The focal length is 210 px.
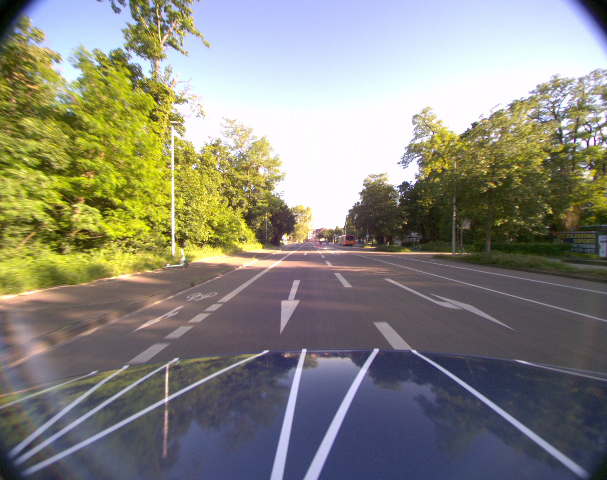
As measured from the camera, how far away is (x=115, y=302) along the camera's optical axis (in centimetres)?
573

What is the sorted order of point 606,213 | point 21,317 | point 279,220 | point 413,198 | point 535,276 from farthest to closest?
1. point 279,220
2. point 413,198
3. point 606,213
4. point 535,276
5. point 21,317

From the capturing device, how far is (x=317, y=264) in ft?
46.3

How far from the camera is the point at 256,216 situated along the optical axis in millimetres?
38550

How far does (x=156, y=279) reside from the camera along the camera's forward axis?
28.8 ft

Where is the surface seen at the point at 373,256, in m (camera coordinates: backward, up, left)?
(-20.73, -1.40, -6.71)

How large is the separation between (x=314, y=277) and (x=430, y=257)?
16692 mm

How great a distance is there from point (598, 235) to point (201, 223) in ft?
122

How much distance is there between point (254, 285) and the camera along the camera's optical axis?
821cm

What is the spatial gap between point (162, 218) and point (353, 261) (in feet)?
42.0

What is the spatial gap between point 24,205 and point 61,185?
2.23 meters

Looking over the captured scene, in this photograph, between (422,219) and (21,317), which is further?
(422,219)

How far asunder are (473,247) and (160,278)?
3523 cm

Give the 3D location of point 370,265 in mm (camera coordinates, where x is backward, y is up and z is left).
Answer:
(-13559, -1460, -4205)

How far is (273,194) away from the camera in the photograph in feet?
122

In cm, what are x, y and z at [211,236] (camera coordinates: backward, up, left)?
(-2077, 57, 911)

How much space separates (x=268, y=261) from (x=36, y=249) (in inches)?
453

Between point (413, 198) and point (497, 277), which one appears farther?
point (413, 198)

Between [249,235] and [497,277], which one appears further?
[249,235]

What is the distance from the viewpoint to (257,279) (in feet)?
31.4

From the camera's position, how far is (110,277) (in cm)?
812

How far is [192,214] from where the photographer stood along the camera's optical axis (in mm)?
16625

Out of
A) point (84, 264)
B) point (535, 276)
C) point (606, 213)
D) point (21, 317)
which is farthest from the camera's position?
point (606, 213)
